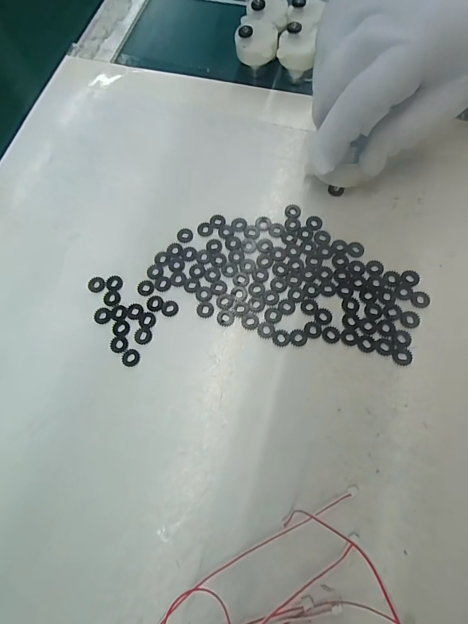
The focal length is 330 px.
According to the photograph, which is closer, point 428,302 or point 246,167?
point 428,302

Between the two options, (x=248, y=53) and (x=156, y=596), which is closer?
(x=156, y=596)

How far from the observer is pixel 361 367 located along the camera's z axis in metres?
0.195

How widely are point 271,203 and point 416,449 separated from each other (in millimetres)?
173

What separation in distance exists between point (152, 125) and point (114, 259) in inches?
4.59

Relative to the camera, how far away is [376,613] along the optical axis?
153mm

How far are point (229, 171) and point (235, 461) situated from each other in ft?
0.639

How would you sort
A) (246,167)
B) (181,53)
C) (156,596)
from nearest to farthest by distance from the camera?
(156,596)
(246,167)
(181,53)

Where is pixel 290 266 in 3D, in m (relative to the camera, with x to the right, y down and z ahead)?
(0.037, -0.029, 0.217)

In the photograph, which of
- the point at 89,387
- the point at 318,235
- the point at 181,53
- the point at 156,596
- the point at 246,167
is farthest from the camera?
the point at 181,53

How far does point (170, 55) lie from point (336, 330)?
0.271 metres

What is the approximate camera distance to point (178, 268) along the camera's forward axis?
22.0cm

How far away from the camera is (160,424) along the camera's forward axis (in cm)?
18.9

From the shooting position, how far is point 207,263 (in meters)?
0.220

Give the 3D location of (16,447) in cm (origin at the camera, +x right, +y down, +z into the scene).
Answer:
(-12.3, 7.7, 18.9)

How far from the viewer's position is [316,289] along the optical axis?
211mm

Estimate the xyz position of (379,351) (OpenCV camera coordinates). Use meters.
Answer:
(0.085, 0.023, 0.196)

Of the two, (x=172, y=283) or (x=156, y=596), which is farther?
(x=172, y=283)

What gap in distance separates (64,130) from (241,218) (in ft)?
0.529

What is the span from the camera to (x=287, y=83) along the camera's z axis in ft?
0.886

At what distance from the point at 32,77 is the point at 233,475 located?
1.084m

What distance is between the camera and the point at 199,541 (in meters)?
0.169

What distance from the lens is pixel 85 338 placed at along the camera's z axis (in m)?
0.207
